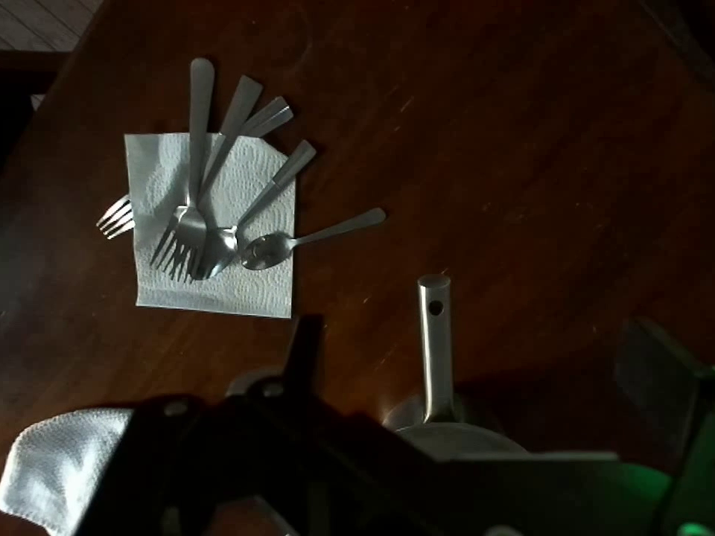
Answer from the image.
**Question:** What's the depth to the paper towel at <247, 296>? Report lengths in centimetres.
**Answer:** Roughly 52.3 cm

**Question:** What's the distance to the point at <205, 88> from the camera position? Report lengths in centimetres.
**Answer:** Roughly 45.1 cm

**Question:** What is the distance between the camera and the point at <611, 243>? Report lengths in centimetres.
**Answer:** Roughly 48.0 cm

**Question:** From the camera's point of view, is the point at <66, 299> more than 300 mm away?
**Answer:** Yep

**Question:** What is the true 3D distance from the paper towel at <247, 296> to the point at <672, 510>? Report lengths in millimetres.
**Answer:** Roughly 475 mm

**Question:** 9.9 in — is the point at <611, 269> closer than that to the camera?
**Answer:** Nope

